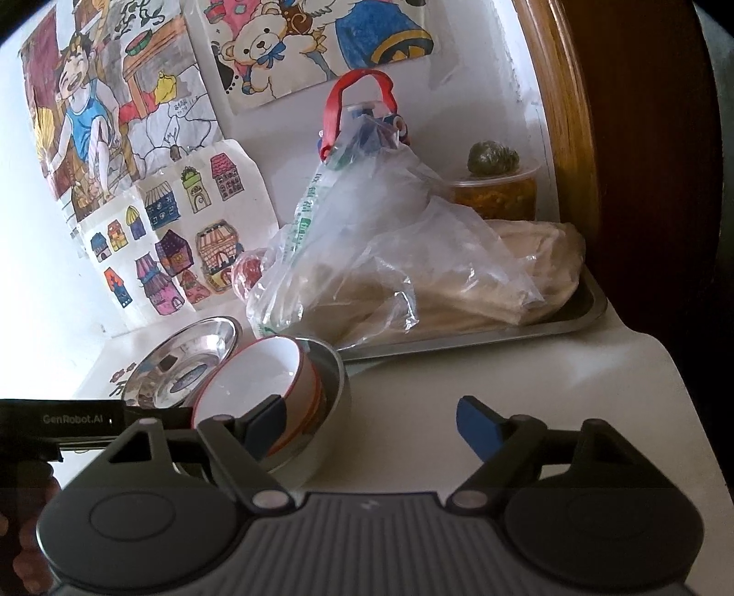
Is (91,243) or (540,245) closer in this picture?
(540,245)

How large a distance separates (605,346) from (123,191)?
625mm

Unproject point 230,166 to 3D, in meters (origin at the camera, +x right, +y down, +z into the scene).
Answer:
(-0.188, -0.202, 0.390)

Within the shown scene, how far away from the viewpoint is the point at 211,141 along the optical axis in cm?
37.1

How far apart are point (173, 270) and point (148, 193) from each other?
5.13 inches

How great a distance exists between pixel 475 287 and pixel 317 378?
0.127 m

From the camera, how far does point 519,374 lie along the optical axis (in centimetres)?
20.8

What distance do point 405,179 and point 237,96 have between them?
25.9 cm

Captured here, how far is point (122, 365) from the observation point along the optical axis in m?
0.440

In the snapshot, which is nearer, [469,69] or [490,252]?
[490,252]

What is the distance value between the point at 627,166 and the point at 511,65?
19.7 cm

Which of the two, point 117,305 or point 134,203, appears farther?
point 117,305

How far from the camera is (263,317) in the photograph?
26.7 cm

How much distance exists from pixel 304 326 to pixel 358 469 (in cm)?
11.8

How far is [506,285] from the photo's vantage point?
220 millimetres

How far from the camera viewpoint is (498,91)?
33.1cm

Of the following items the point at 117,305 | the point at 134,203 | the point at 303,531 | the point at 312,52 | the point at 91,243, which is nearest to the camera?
the point at 303,531

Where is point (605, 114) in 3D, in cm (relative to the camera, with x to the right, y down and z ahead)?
(21.6, -18.7, 21.3)

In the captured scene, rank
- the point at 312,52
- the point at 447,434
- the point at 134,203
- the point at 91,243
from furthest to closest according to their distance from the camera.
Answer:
the point at 91,243 → the point at 134,203 → the point at 312,52 → the point at 447,434

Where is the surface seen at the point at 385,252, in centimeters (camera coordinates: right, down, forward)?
(1.1, -5.0, 25.4)

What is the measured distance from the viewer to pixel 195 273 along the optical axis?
0.474 metres

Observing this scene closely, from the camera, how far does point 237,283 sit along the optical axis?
0.397 m

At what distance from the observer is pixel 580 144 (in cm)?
25.1
